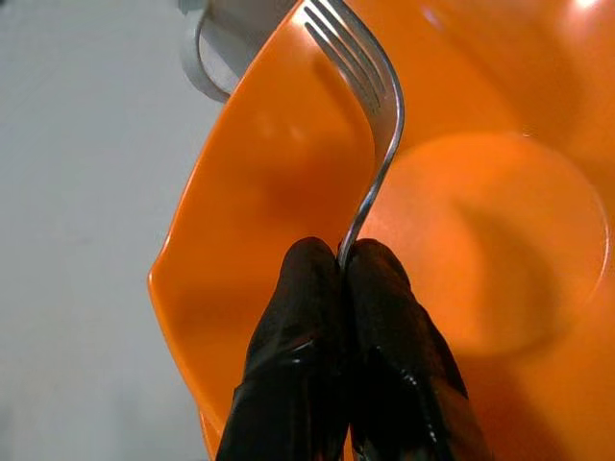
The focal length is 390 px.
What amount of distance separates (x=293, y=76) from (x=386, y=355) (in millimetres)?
115

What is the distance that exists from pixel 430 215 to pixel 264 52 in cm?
9.2

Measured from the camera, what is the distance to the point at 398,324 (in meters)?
0.064

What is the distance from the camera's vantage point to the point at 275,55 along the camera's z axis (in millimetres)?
140

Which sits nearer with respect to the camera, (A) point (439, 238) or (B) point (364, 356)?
(B) point (364, 356)

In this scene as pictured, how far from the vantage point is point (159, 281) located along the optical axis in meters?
0.154

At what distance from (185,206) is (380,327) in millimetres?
111

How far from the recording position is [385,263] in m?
0.080

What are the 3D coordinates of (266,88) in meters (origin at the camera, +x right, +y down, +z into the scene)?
(-0.014, -0.052, 0.145)

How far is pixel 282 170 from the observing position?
0.518 ft

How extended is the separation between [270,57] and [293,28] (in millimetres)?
13

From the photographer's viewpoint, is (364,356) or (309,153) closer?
(364,356)

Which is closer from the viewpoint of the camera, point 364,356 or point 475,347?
point 364,356

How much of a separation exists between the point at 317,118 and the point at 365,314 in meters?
0.104

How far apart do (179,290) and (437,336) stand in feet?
0.379

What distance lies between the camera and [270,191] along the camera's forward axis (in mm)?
159

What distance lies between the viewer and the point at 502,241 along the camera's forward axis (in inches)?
6.06

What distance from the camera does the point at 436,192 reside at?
164 millimetres

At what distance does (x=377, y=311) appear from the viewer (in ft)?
0.221

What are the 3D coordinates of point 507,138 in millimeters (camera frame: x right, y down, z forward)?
(85, -37, 162)

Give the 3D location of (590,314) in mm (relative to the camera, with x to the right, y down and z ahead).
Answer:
(103, 31, 139)
